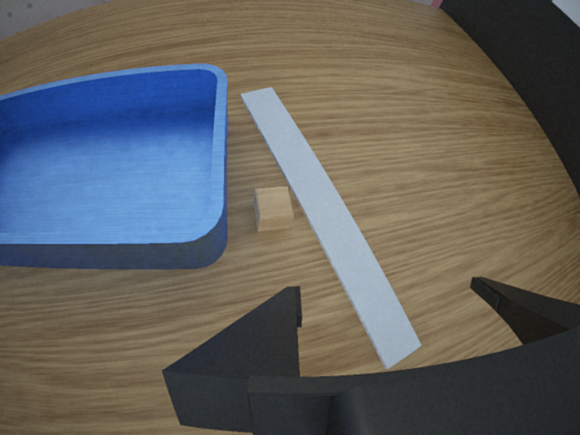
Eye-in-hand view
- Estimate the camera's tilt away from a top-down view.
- 26°.
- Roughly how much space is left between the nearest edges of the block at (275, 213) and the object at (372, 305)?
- 10 millimetres.
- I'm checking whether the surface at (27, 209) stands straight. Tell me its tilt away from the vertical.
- 90°.
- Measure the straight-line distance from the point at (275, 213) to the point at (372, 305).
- 100 millimetres.
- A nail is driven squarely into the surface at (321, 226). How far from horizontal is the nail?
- 90°.
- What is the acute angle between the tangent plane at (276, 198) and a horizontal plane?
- 0°.
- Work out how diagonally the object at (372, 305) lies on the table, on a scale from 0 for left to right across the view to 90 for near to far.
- 64°.
